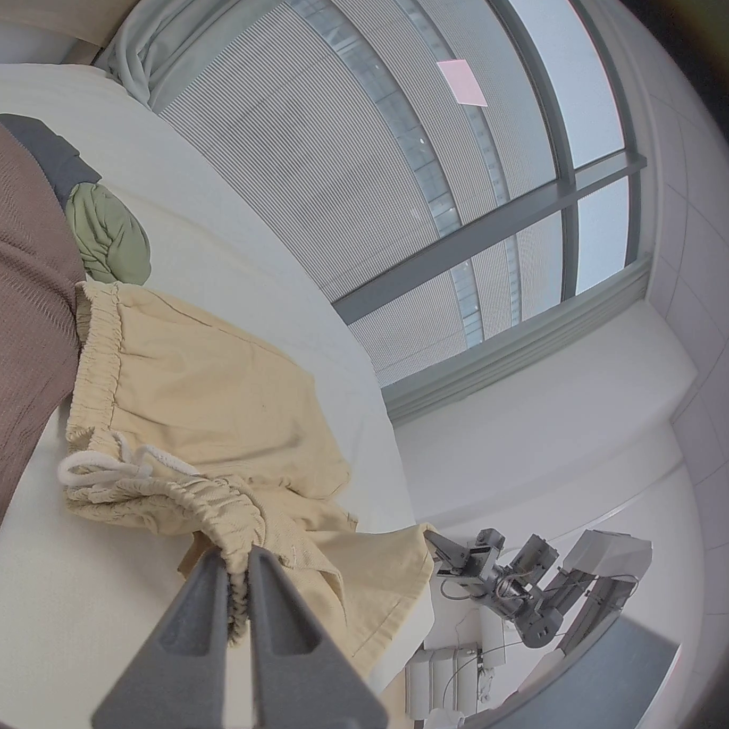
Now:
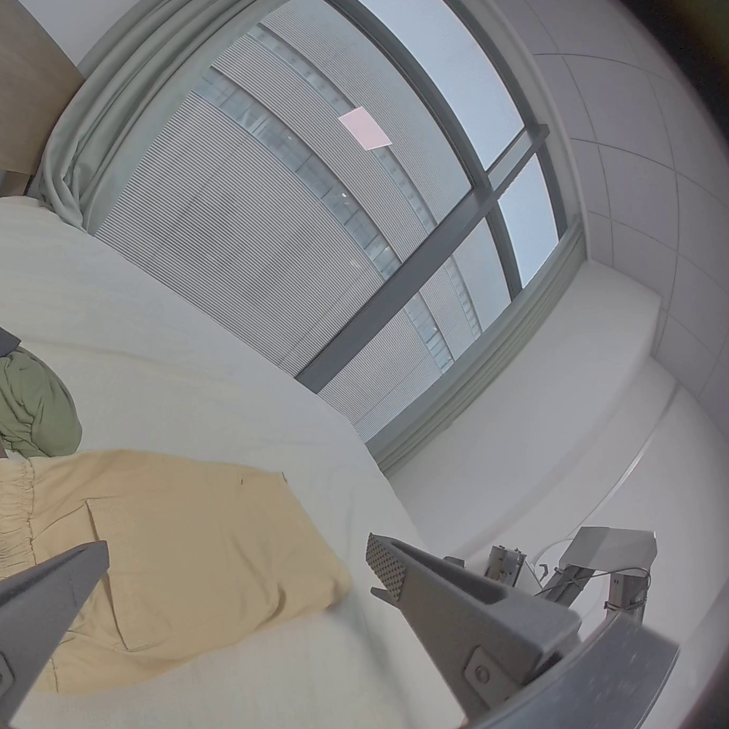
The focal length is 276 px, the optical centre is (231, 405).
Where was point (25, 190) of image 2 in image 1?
[93, 61]
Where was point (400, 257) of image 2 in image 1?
[462, 220]
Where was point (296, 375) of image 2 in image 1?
[333, 302]
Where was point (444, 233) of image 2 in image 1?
[515, 210]
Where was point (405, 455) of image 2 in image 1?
[413, 412]
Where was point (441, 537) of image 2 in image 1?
[420, 500]
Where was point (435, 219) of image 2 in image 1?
[510, 195]
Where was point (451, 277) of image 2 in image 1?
[508, 258]
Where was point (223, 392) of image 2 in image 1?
[268, 289]
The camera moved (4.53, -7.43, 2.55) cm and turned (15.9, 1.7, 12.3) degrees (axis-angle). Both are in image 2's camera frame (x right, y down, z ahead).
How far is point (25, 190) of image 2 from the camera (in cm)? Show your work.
Same point in image 1: (93, 61)
Lens distortion: too large to triangulate
Estimated depth ≈ 67.6 cm
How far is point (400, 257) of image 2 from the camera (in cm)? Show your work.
Same point in image 1: (462, 220)
Lens distortion: too large to triangulate
Estimated depth ≈ 123.8 cm
